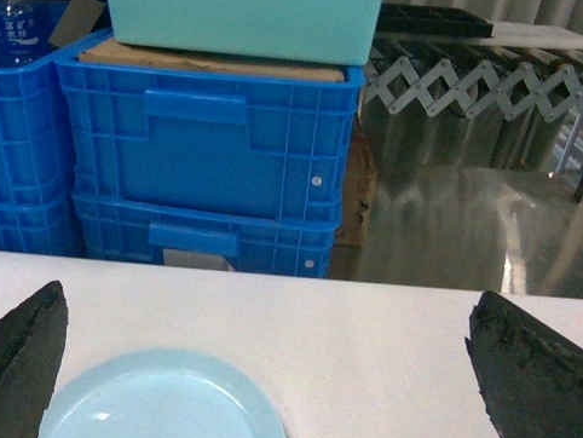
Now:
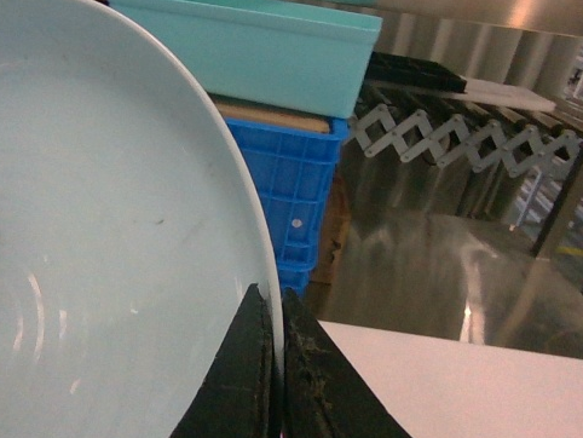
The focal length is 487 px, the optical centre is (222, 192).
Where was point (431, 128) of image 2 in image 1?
[457, 78]
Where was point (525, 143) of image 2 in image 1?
[560, 84]
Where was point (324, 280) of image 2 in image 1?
[354, 242]
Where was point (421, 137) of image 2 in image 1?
[447, 88]
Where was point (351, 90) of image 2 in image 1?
[363, 33]
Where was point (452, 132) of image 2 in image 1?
[481, 80]
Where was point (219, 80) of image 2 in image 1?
[224, 37]
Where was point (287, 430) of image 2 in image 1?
on the gripper
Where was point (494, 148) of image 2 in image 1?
[526, 92]
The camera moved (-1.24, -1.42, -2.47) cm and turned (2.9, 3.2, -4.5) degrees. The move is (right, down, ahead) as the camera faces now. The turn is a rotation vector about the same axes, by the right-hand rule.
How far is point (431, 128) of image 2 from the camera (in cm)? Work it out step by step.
Match in image 1: (457, 78)
Lens distortion: small
With the camera's turn undone = (457, 78) rotated by (-2.9, -3.2, 4.5) degrees = (429, 123)
Shift in y = 123 − 128 = -5 px, too small to triangulate
Depth by eye ≈ 141.6 cm
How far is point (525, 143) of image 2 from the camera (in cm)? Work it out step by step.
Match in image 1: (560, 84)
Lens distortion: small
With the camera's turn undone = (560, 84) rotated by (-2.9, -3.2, 4.5) degrees = (525, 137)
Shift in y = 137 − 143 = -6 px, too small to triangulate
Depth by eye ≈ 146.1 cm
